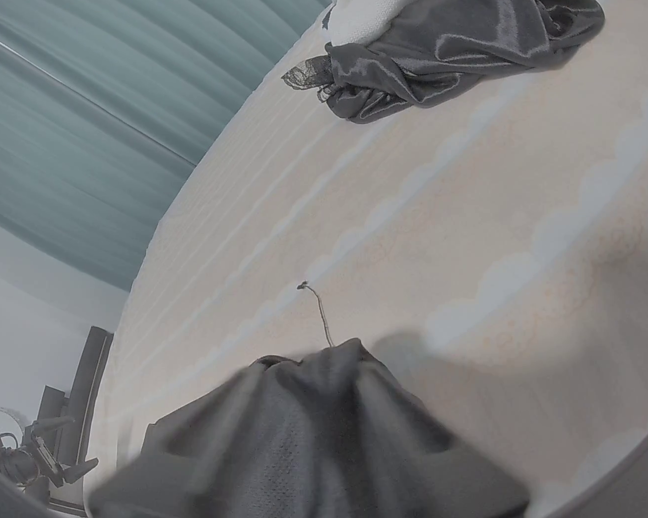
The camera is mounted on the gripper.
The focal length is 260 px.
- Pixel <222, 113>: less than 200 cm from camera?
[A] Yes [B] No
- A
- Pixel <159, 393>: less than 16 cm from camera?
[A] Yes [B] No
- B
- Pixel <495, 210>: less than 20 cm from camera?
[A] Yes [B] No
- A
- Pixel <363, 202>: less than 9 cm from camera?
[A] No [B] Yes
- A
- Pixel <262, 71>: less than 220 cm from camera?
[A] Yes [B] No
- A
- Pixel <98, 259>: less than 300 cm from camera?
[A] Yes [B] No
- A
